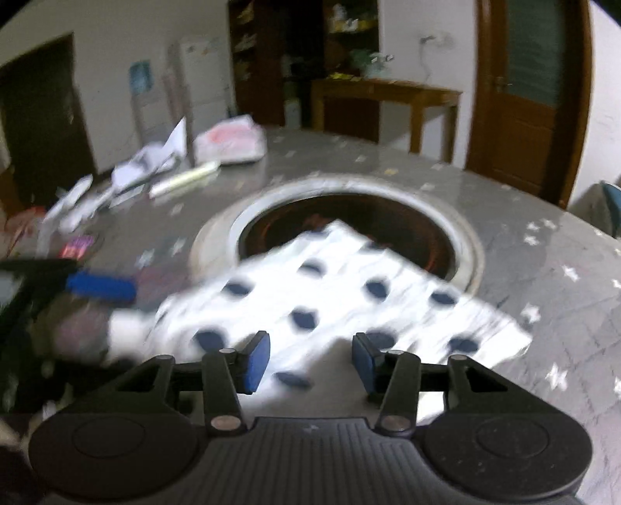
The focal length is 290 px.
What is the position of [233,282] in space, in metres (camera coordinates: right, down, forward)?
(-0.053, 0.010, 0.196)

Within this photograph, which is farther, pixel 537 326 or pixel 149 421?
pixel 537 326

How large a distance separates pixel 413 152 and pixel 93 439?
162.6 centimetres

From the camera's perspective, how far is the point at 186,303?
0.173m

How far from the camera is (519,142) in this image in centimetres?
157.1

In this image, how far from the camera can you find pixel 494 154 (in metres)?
1.767

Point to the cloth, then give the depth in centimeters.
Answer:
[334, 295], 20.2 centimeters

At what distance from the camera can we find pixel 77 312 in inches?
8.38

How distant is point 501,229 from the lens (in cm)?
30.6

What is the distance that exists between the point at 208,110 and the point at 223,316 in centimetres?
347.3

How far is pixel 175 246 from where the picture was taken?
0.300 m

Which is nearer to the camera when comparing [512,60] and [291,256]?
[291,256]

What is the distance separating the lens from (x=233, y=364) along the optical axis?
9.4 cm

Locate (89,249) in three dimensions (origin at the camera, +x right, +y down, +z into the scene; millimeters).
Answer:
(-296, -25, 302)

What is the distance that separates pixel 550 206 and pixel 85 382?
0.657 m

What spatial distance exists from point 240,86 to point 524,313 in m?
4.056

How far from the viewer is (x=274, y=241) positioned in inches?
12.01

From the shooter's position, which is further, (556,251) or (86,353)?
(556,251)
